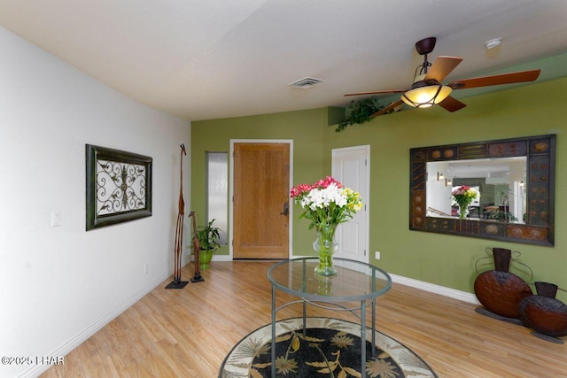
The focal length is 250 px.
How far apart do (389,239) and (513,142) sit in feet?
5.96

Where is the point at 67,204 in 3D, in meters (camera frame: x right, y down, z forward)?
(-1.85, 0.14, 2.12)

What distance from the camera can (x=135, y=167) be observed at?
297 cm

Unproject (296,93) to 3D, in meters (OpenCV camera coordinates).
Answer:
(0.18, -1.32, 3.41)

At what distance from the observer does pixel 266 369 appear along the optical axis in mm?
1882

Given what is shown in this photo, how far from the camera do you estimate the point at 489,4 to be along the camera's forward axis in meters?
1.74

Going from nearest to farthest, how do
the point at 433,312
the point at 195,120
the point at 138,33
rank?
the point at 138,33 < the point at 433,312 < the point at 195,120

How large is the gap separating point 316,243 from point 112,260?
7.17 feet

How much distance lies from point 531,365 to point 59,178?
4063mm

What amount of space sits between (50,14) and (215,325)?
8.93 feet

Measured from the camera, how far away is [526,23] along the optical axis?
6.49 ft

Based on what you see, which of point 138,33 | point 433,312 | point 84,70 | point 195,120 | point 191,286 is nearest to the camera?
point 138,33

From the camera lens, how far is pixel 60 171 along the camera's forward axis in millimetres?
2055

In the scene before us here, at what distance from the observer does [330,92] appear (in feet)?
11.4

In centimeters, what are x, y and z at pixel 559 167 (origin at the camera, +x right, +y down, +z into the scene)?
(271, -21, 243)

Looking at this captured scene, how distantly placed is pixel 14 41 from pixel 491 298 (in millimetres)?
4717

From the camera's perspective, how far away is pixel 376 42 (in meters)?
2.19

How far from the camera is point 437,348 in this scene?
6.98ft

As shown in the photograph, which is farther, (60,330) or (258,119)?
(258,119)

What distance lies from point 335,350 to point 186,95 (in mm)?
3160

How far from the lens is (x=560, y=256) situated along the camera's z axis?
7.97 feet
